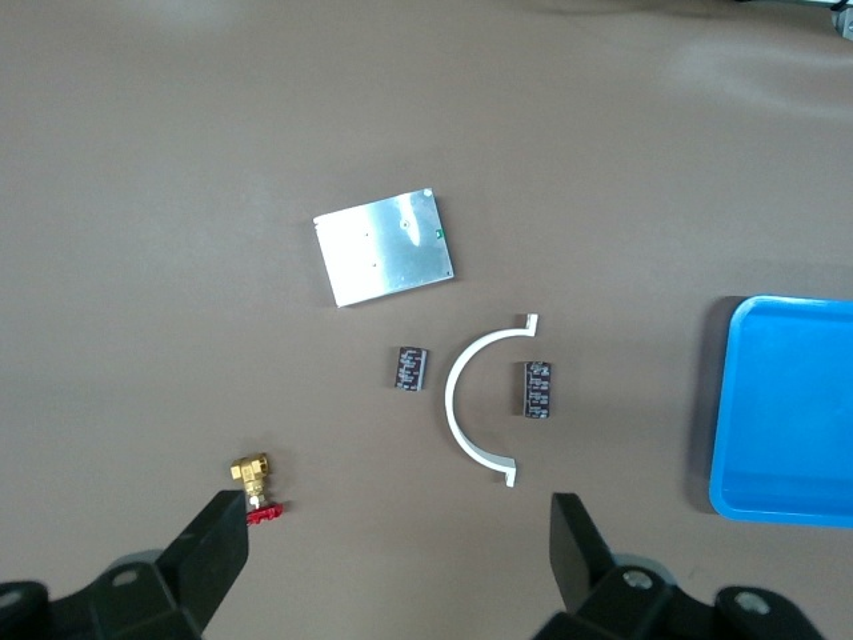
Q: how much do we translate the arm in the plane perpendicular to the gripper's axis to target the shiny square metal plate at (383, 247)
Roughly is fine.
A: left: 0.04 meters, up: 0.11 meters
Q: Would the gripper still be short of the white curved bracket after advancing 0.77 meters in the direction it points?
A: no
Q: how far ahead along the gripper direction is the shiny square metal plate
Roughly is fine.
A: around 0.40 meters
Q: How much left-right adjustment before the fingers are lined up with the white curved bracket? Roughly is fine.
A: right: 0.09 meters
